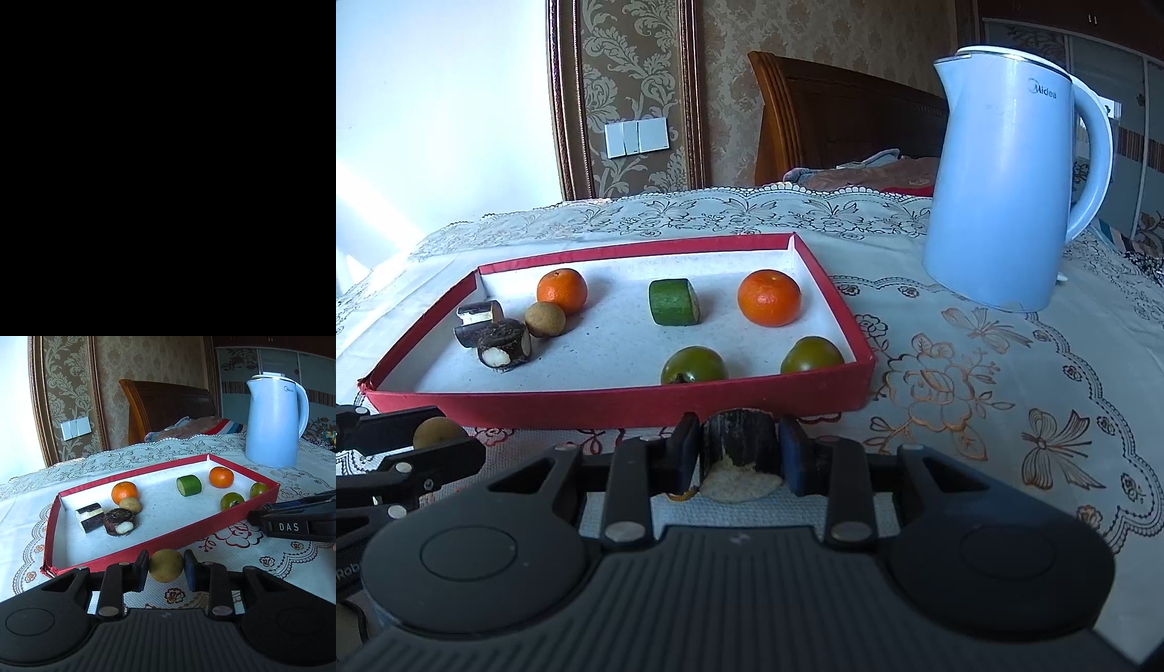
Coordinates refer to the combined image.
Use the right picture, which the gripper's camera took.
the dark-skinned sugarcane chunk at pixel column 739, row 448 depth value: 12 cm.
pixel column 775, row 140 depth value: 111 cm.
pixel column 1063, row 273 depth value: 34 cm.
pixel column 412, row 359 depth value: 22 cm.
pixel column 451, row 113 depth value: 61 cm.
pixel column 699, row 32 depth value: 87 cm.
